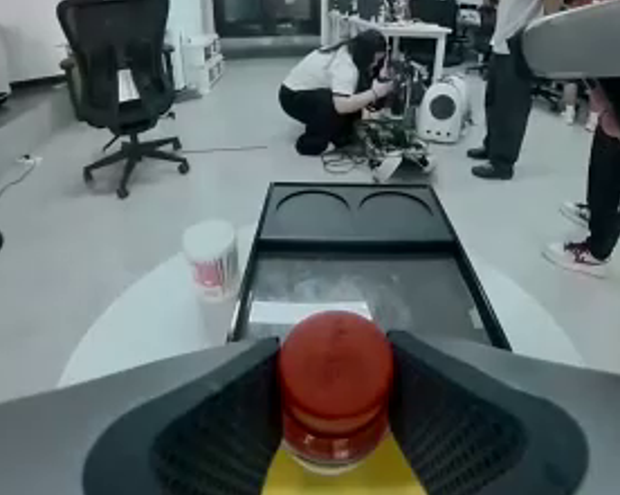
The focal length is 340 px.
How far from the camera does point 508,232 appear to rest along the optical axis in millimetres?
1511

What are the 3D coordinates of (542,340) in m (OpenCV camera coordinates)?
(0.239, 0.110, 0.318)

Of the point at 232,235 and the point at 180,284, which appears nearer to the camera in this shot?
the point at 232,235

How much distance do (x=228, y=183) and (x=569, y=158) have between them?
246.6cm

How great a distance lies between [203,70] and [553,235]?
143.81 inches

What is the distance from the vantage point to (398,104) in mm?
2417

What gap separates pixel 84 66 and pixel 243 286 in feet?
5.760

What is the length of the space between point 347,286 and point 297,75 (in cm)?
201.1

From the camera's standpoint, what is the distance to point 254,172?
202.3 centimetres

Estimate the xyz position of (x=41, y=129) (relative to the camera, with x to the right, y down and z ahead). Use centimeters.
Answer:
(-236.4, -88.3, 243.3)

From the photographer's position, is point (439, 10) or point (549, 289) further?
point (439, 10)

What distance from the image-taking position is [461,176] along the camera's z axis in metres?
1.935

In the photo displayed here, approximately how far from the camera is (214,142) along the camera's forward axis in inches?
93.47

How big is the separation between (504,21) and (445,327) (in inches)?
75.03

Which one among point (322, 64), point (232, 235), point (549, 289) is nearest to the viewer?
point (232, 235)

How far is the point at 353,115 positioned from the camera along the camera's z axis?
2.187 metres

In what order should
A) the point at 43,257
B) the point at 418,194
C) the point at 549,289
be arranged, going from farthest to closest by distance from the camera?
the point at 43,257, the point at 549,289, the point at 418,194

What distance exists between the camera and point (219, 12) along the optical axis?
449.8 cm

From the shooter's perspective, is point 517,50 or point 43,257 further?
point 43,257

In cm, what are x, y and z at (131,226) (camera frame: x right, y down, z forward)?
(-89.7, -7.7, 163.3)

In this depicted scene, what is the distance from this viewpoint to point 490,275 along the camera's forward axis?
395mm

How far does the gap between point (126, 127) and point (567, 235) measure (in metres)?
2.372

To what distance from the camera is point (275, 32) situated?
4.801 meters
